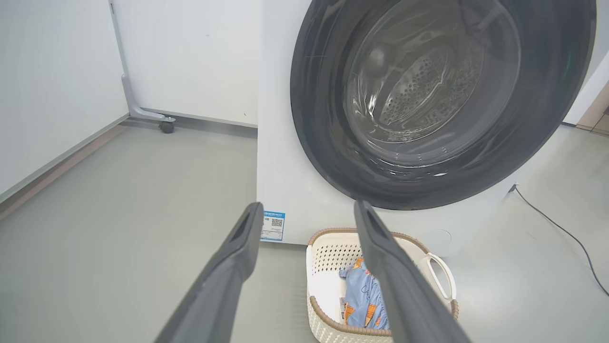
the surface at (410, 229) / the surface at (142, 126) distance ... 123 cm
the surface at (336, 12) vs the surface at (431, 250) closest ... the surface at (336, 12)
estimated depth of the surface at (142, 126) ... 111 cm
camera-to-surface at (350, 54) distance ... 38 cm
